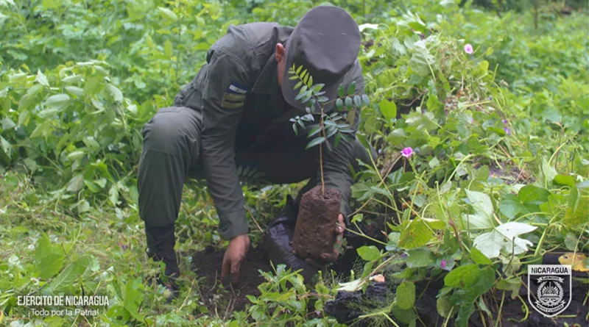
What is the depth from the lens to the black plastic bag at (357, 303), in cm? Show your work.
Edges: (329, 315), (386, 284)
Physical size across the view: about 21.2 cm
Apparent size = sqrt((386 - 329)^2 + (315 - 284)^2) = 65 px
Focal length: about 620 px
Depth = focal length * physical size / apparent size = 620 * 21.2 / 65 = 202.2 cm
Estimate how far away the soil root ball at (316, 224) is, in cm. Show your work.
Edges: (319, 185), (313, 260)
Physical size across the view: about 29.3 cm
Apparent size = sqrt((319 - 313)^2 + (260 - 185)^2) = 75 px
Depth = focal length * physical size / apparent size = 620 * 29.3 / 75 = 242.2 cm
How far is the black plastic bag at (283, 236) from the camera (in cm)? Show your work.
Edges: (287, 199), (312, 281)
Physical size across the view: about 36.5 cm
Apparent size = sqrt((312 - 287)^2 + (281 - 199)^2) = 86 px
Depth = focal length * physical size / apparent size = 620 * 36.5 / 86 = 263.1 cm
